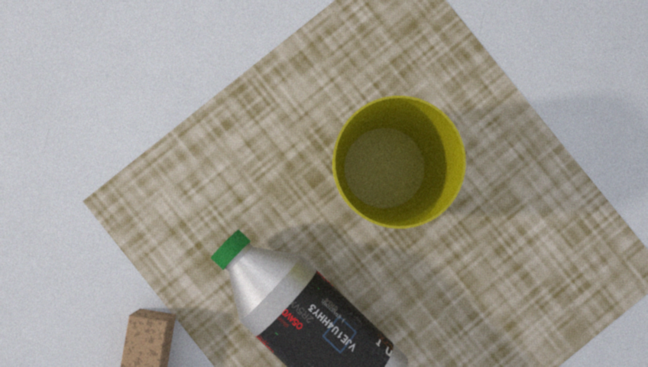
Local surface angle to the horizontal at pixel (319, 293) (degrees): 49
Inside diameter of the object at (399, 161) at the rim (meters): 0.084
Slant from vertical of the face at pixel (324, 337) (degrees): 79
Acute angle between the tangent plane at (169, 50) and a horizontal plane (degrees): 0
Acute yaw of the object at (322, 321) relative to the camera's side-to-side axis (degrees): 44
